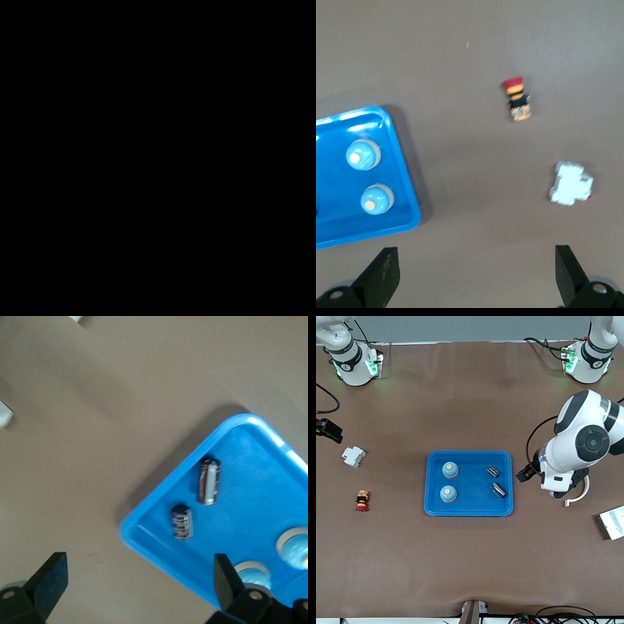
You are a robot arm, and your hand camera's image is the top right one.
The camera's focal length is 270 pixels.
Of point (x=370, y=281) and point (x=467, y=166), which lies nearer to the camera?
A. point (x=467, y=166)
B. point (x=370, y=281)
B.

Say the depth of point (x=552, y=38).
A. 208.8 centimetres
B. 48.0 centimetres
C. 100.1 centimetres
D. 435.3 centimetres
B.

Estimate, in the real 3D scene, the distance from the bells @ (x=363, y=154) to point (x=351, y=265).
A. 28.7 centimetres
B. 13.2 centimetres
A.

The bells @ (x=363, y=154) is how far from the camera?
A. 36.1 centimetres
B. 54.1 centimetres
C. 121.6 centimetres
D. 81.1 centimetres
B.

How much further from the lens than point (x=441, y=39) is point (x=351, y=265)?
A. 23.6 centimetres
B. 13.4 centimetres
B.

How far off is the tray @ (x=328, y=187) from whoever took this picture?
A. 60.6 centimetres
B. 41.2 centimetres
A.

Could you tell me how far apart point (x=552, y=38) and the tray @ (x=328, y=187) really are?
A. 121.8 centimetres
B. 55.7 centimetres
B.

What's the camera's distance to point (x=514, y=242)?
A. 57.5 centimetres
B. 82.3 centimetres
A.

